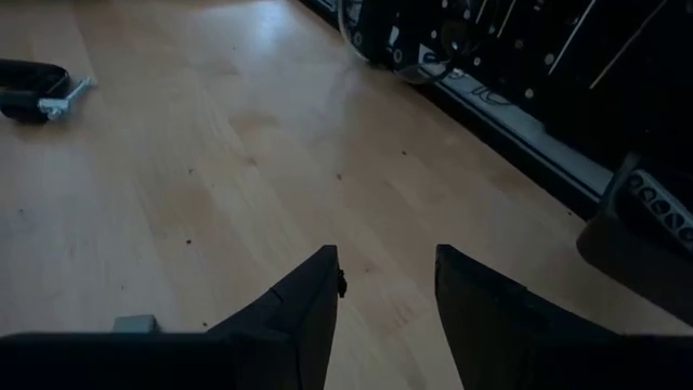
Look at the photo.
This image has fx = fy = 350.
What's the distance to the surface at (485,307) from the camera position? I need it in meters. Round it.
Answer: Around 0.07 meters
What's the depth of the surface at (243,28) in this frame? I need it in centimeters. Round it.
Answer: Around 45 centimeters
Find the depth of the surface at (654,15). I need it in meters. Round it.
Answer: Around 0.23 meters
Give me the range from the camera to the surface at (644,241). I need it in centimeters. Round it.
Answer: Around 15 centimeters
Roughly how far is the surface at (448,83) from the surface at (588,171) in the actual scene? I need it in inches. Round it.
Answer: Around 6 inches
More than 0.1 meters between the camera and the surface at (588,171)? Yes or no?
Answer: Yes
